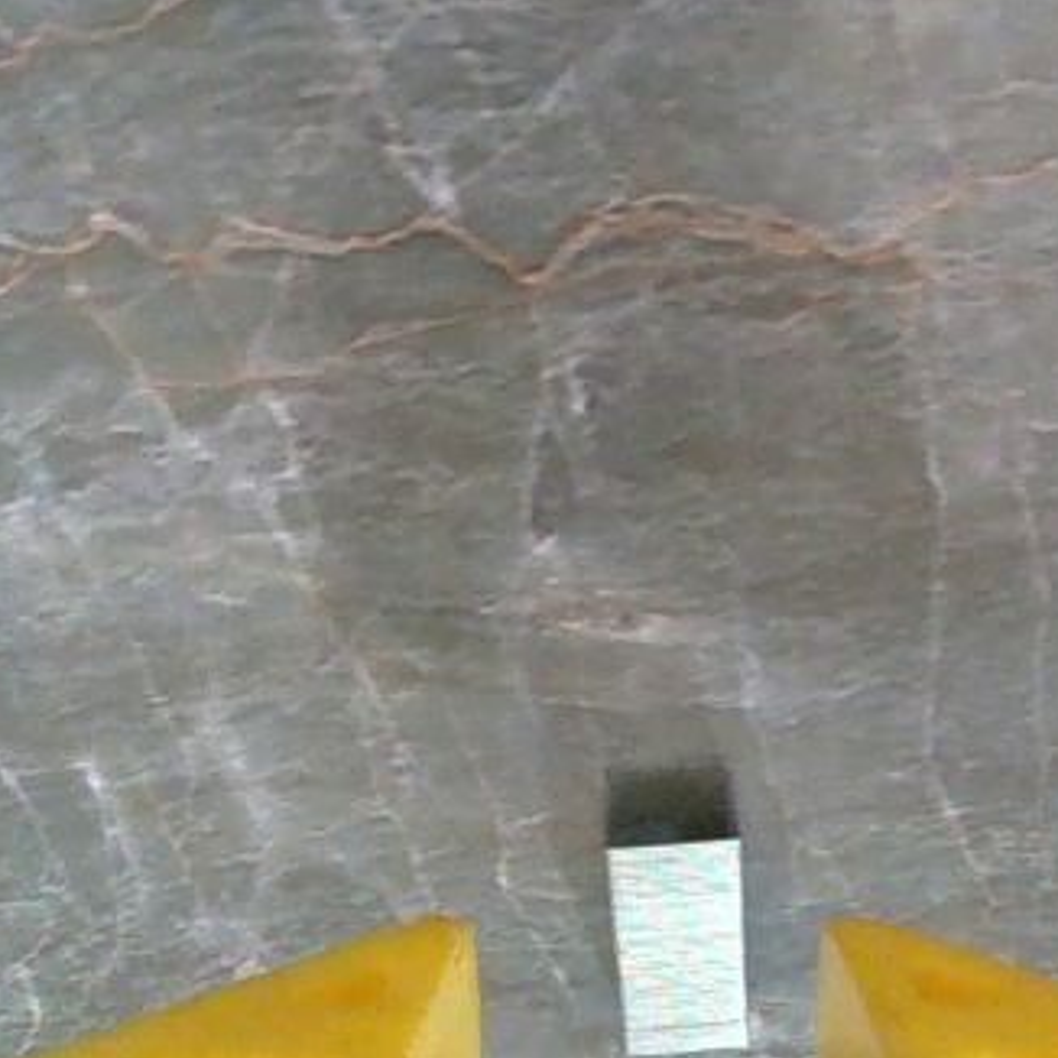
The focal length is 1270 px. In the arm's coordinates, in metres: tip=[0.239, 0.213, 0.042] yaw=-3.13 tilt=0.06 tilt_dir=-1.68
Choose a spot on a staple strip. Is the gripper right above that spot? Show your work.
Staple strip: pixel (676, 942)
Going straight down, the gripper lands at: (651, 763)
Offset right in the picture ~ 0.002 m
Offset up in the picture ~ -0.019 m
Picture right, in the arm's axes = (cos(yaw), sin(yaw)) = (cos(-3.13), sin(-3.13)) = (-1.000, -0.012)
Picture up, in the arm's axes = (-sin(yaw), cos(yaw)) = (0.012, -1.000)
Move = offset right * picture right + offset up * picture up = 0.002 * (-1.000, -0.012) + (-0.019) * (0.012, -1.000) = (-0.002, 0.019) m
Target = tip + move = (0.239, 0.213) + (-0.002, 0.019) = (0.237, 0.232) m
Distance to move = sqrt((-0.002)**2 + 0.019**2) = 0.019 m
Lined up (within 0.02 m)? 0.019 < 0.02, so yes
